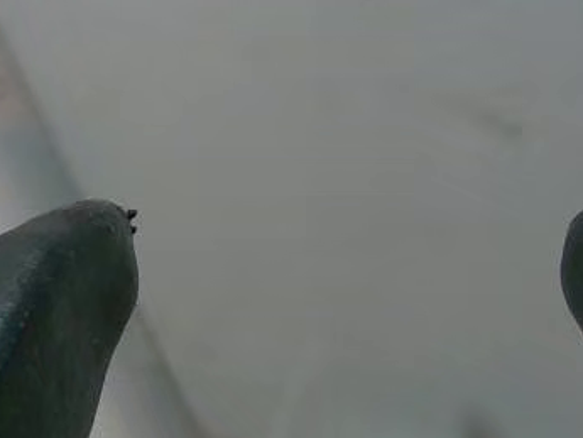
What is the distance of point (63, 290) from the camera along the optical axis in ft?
0.246

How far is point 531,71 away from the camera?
0.900ft

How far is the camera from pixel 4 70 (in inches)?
20.17

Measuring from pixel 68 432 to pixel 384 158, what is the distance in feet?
0.937

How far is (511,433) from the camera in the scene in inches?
17.34

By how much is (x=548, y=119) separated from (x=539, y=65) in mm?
25

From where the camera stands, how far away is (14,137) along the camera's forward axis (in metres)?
0.527

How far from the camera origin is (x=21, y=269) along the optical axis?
7.2cm

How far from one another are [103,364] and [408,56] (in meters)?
0.242

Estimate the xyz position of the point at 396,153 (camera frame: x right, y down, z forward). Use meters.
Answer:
(0.052, -0.033, 0.341)

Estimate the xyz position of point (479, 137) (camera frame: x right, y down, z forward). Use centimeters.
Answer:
(8.5, -3.7, 30.9)

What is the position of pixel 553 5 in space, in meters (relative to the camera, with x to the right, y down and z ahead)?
(0.098, -0.080, 0.252)

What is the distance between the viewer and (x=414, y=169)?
342 millimetres

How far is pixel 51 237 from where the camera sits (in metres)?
0.079

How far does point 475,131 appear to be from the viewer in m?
0.308
